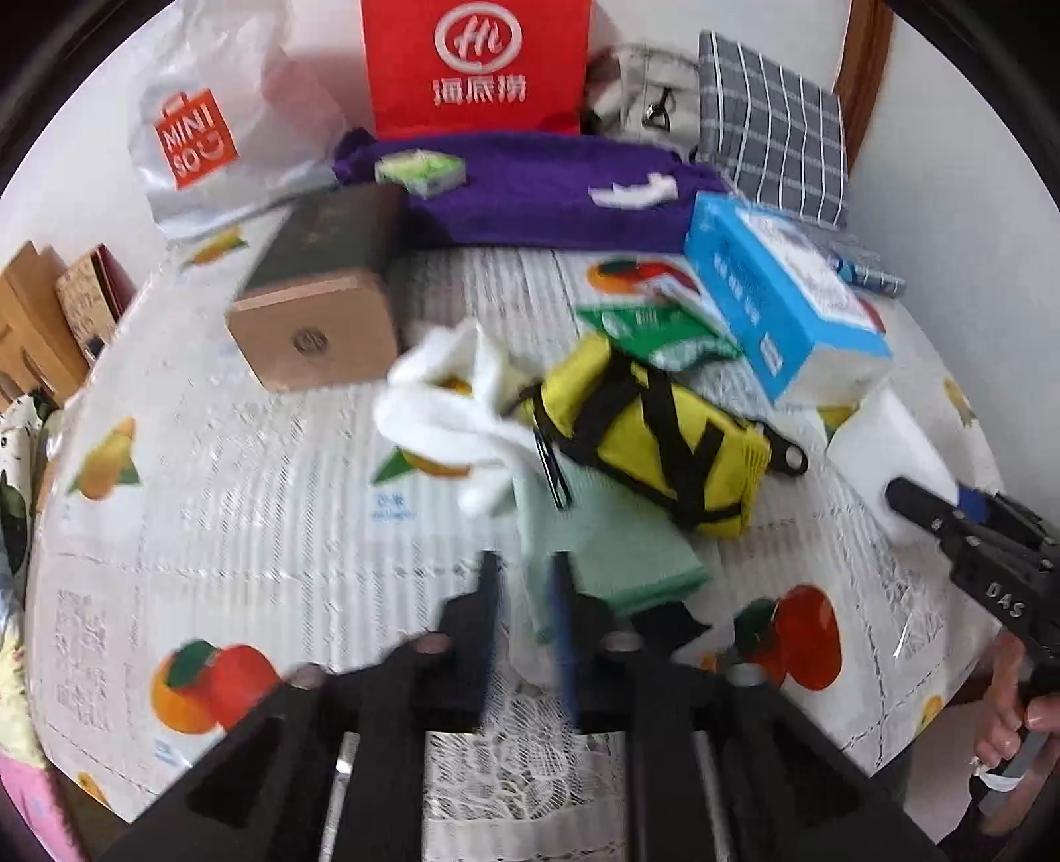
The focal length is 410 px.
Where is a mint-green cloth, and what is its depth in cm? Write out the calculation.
Location: (635, 561)
Opposite edges: (585, 467), (624, 615)
Apparent size = sqrt((624 - 585)**2 + (615 - 467)**2) = 153 px
True size ~ 5.4 cm
Distance from the camera = focal length * true size / apparent size = 410 * 5.4 / 153 = 14.5 cm
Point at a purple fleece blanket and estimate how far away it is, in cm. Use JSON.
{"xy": [528, 187], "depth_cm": 31.7}
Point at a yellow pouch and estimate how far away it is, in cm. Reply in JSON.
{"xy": [609, 411], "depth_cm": 15.3}
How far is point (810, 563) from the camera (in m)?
0.158
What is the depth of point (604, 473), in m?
0.141
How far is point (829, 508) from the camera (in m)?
0.173
